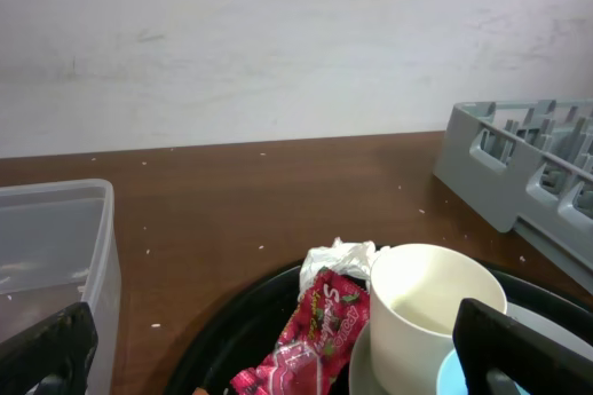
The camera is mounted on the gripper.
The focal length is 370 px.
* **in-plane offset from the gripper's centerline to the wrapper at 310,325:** right 2.5 cm and down 14.3 cm
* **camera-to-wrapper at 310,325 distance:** 28.0 cm
